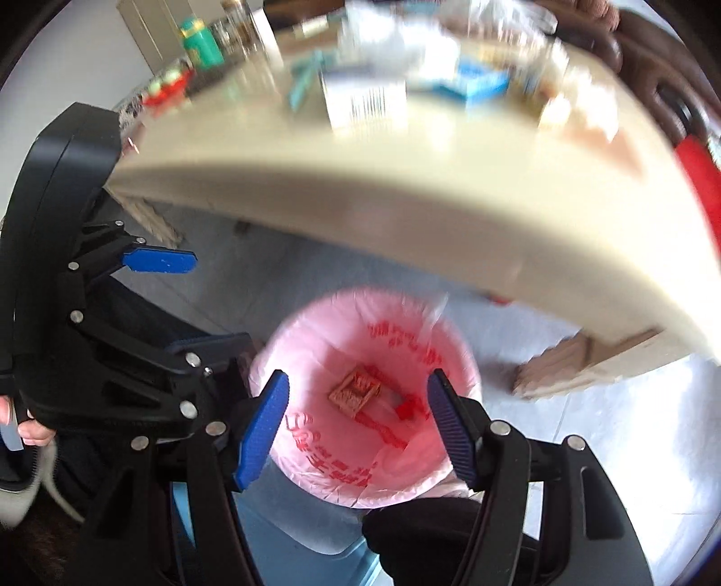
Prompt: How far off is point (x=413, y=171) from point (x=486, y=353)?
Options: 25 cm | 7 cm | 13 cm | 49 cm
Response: 49 cm

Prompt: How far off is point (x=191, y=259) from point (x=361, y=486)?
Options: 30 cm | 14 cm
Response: 30 cm

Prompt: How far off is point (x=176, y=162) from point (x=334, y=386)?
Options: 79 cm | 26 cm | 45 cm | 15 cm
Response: 45 cm

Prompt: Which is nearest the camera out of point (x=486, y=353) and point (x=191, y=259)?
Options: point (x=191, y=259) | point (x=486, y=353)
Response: point (x=191, y=259)

